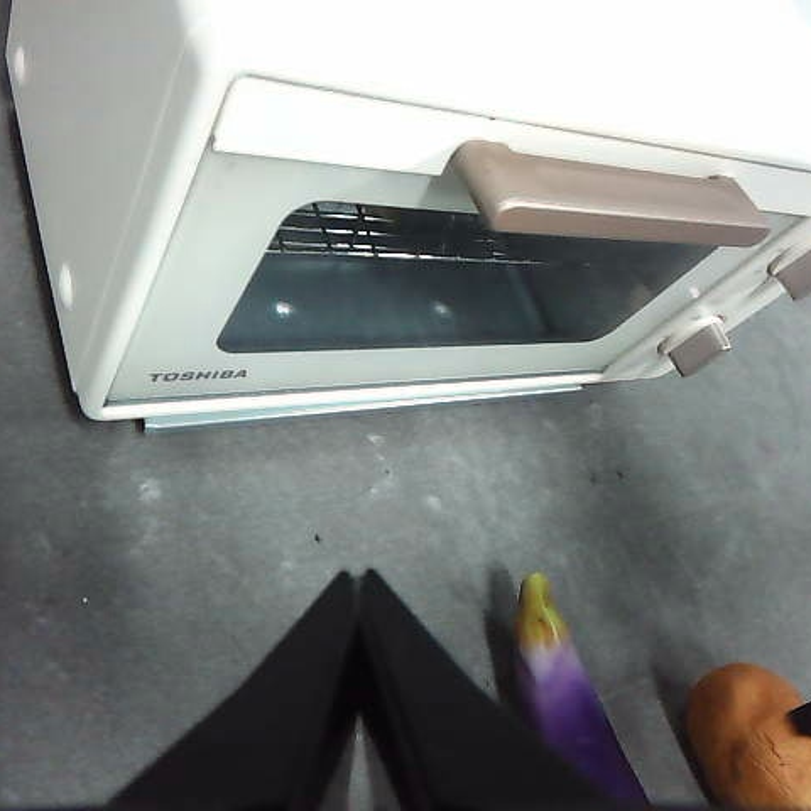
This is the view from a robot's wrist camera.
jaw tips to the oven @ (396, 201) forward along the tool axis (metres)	0.149
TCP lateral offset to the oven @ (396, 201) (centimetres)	right: 1.1
